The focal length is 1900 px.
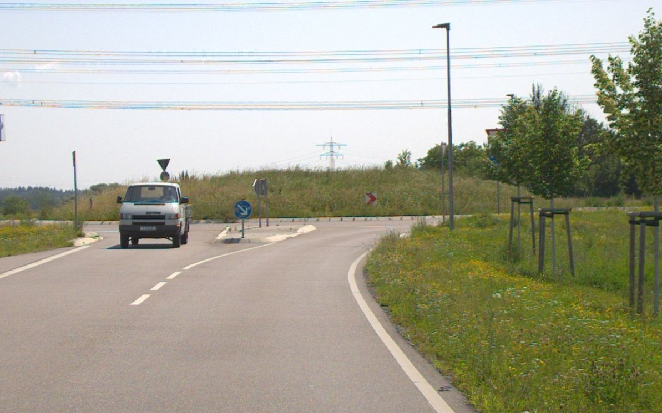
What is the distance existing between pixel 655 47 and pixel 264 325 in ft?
24.8

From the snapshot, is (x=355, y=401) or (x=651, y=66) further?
(x=651, y=66)

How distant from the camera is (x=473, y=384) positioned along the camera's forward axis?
15405 millimetres

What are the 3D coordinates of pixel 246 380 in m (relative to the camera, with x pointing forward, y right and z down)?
(15.42, -0.69, 1.41)

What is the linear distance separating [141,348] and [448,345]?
10.4 feet

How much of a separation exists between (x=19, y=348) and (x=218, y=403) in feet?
16.8

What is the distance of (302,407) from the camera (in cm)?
1360

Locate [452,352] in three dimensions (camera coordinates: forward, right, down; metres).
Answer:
(18.51, 1.18, 1.41)

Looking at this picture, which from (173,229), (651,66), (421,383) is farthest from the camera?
(173,229)

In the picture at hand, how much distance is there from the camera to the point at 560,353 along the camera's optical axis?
16.9 m

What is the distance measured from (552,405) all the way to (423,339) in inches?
265

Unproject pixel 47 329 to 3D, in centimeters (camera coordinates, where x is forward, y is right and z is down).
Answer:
(2091, -312, 135)

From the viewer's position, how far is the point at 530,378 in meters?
14.8

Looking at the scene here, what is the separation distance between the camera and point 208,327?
70.7 ft

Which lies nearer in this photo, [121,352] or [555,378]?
[555,378]

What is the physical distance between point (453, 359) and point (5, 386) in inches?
192

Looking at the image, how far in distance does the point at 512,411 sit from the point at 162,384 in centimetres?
325

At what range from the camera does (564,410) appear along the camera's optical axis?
12.6 metres

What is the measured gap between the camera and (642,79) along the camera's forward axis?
87.8ft

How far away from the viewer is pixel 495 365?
631 inches

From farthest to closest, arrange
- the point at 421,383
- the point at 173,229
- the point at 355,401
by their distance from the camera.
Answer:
the point at 173,229 → the point at 421,383 → the point at 355,401

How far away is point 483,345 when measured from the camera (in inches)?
698

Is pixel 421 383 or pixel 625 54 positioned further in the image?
pixel 625 54
